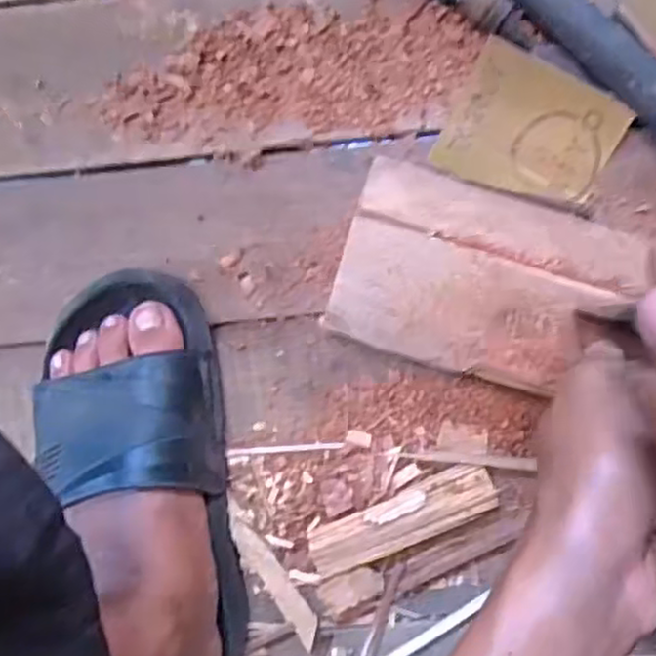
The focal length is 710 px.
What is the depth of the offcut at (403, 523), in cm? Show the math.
Opposite edges: (311, 560), (492, 481)
Physical size ≈ 13.1 cm
Apparent size = √((492 − 311)² + (560 − 481)²) = 197 px
Depth = focal length × physical size / apparent size = 710 × 13.1 / 197 = 47.2 cm
